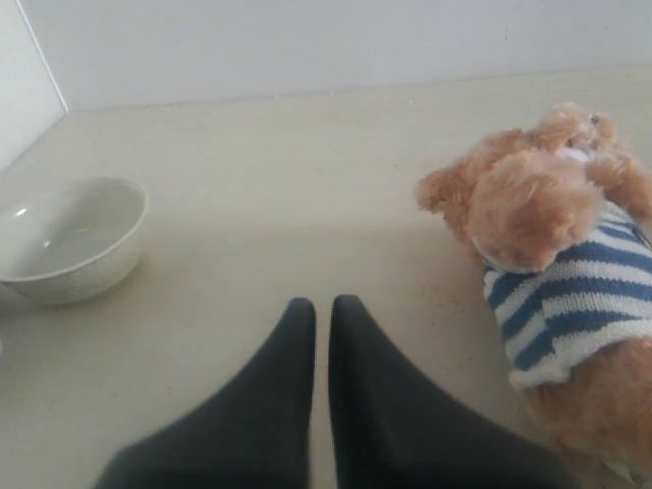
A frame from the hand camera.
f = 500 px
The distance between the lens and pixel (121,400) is 313 mm.
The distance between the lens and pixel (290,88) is 673 mm.
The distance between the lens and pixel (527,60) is 634 mm.
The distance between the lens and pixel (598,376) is 205 mm.
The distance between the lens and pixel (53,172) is 576 mm.
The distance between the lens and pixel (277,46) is 639 mm.
